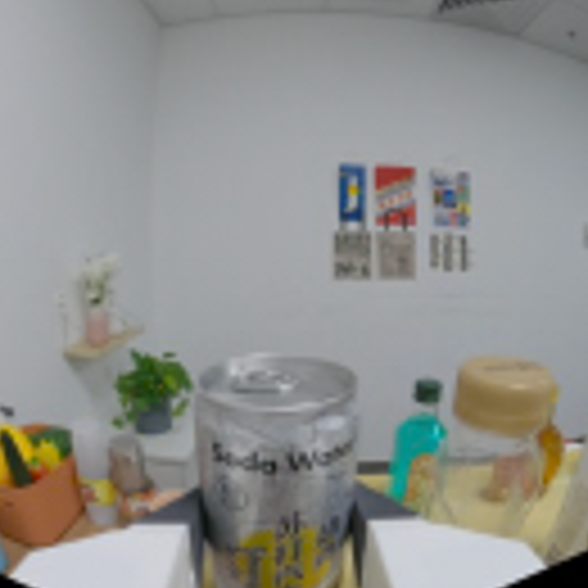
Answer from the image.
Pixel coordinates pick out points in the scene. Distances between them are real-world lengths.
Operator: Distance, pixel x=223, y=431 to pixel x=137, y=74?
Robot: Approximately 2.035 m.
Operator: Distance, pixel x=42, y=400 to pixel x=47, y=38?
Robot: Approximately 1.194 m.
Operator: Distance, pixel x=463, y=47 to pixel x=260, y=535?
Robot: Approximately 2.431 m.
